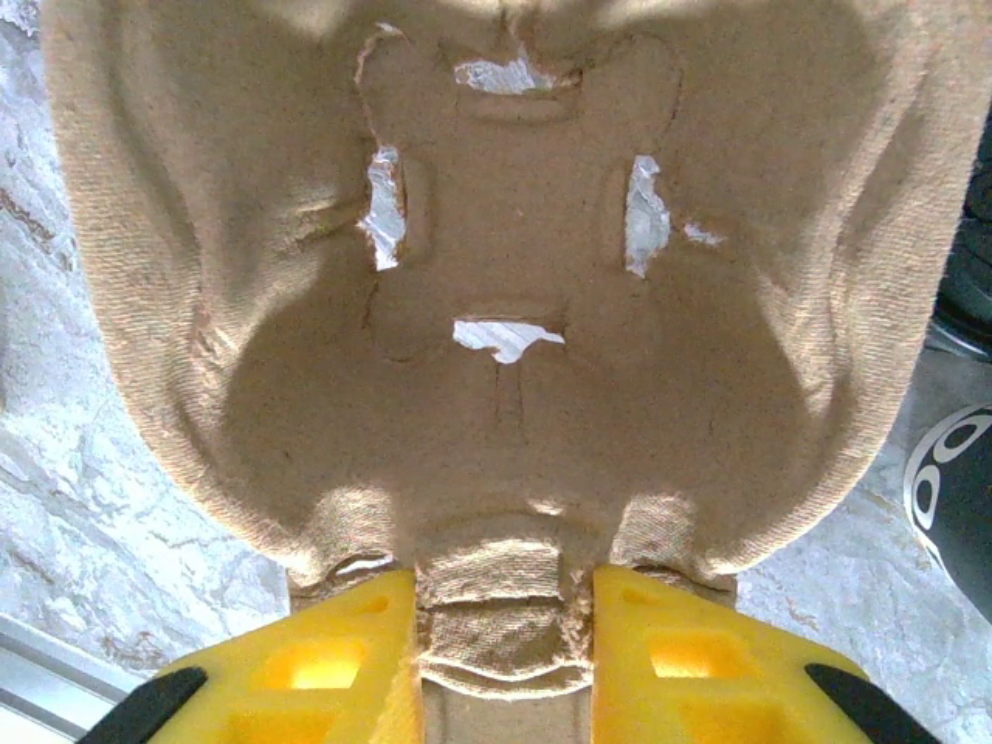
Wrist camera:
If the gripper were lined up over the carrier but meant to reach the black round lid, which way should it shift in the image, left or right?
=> Right
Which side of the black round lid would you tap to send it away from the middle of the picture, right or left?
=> Left
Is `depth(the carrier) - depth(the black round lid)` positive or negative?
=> Negative
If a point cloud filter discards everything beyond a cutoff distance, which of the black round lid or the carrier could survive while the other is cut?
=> The carrier
